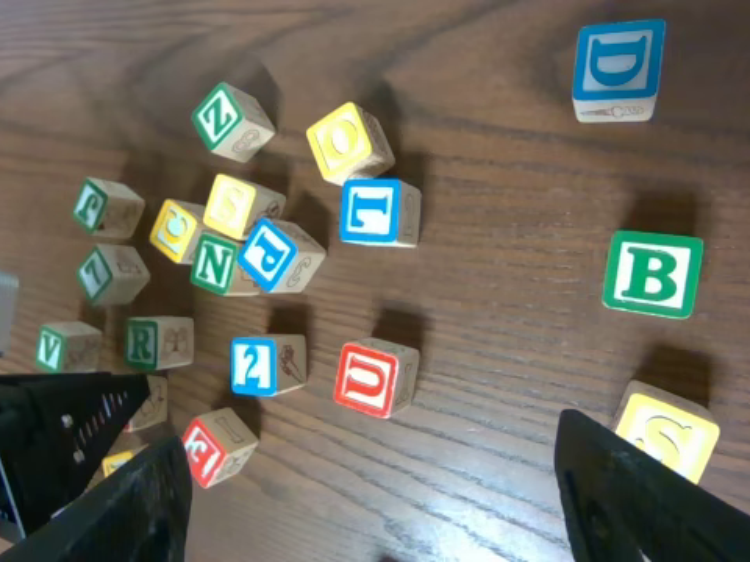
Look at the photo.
Input: Would the camera flash's light be stronger by the time it reached the red-faced block at pixel column 221, row 439 than at the yellow block at pixel column 661, row 428?
Output: no
Input: Suppose the yellow block at pixel column 661, row 428 stays put and the red-faced block at pixel column 221, row 439 gets nudged away from it. Seen from the camera, does the red-faced block at pixel column 221, row 439 slide right or left?
Output: left
Input: If the arm carries something sideways from the yellow block at pixel column 661, row 428 to the red-faced block at pixel column 221, row 439, which direction does it move across the picture, right or left?
Output: left
